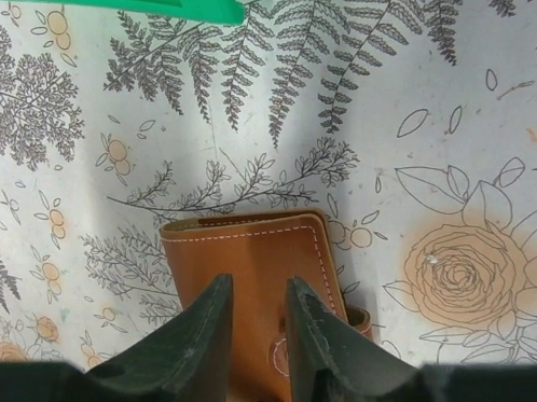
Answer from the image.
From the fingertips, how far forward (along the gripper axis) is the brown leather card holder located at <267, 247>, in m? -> About 0.024 m, forward only.
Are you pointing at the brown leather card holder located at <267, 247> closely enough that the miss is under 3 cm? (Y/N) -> Y.
